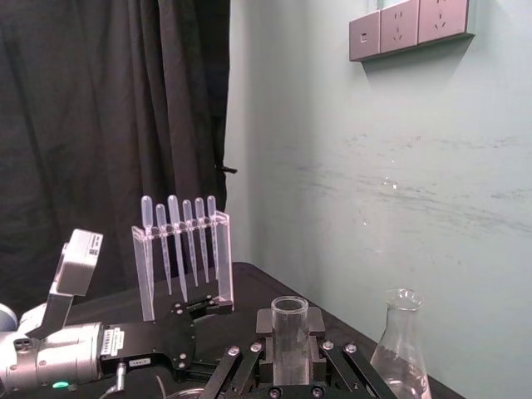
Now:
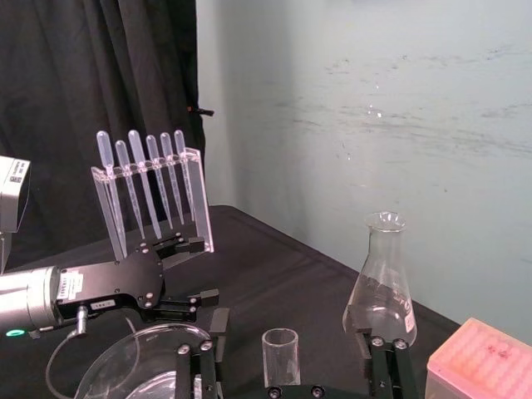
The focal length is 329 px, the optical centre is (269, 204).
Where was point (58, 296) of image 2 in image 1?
[102, 351]
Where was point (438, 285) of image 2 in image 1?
[454, 358]
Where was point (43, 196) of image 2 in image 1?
hidden
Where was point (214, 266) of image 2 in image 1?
[234, 324]
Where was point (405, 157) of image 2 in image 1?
[419, 227]
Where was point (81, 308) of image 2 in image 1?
[121, 365]
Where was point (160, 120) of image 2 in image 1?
[190, 179]
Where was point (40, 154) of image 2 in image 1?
[74, 200]
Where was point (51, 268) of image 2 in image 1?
[98, 325]
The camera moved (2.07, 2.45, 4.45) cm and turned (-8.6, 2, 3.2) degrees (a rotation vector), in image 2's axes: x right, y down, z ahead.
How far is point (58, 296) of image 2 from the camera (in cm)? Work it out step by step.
In image 1: (102, 351)
Lens distortion: small
With the camera's turn undone = (102, 351) rotated by (8.6, -2, -3.2) degrees = (104, 306)
Disparity in x = 104 − 58 = 46 px
Pixels from centre = 104 − 269 = -165 px
Depth = (focal length × move right − pixels from centre × move ahead) / disparity = (329 × 2.07 − (-165) × 4.45) / 46 = (681.03 − (-734.25)) / 46 = 1415.28 / 46 = 30.8 cm
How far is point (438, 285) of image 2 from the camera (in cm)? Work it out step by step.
In image 1: (454, 358)
Lens distortion: small
With the camera's turn undone = (454, 358) rotated by (8.6, -2, -3.2) degrees = (436, 290)
Disparity in y = 290 − 285 = 5 px, too small to triangulate
Depth ≈ 71.7 cm
